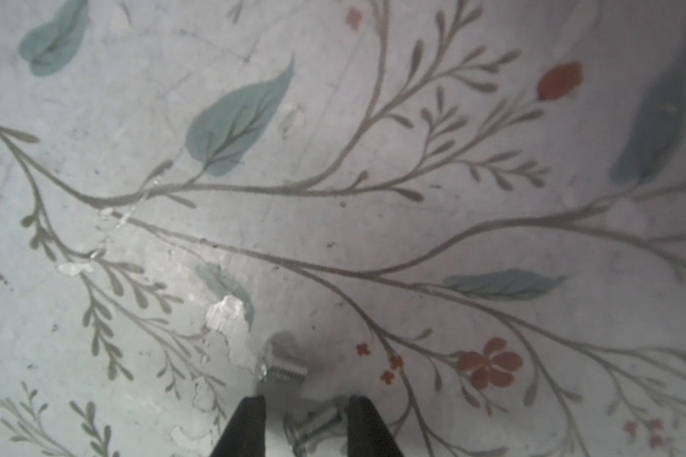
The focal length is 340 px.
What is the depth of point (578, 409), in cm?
9.3
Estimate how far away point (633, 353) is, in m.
0.09
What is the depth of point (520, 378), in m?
0.09
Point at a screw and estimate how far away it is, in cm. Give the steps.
Pixel: (277, 367)
Opposite edges: (259, 357), (298, 384)
Apparent size = sqrt((298 - 259)^2 + (384 - 357)^2) = 47 px
Physical size: about 1.3 cm
Depth = focal length * physical size / apparent size = 340 * 1.3 / 47 = 9.4 cm
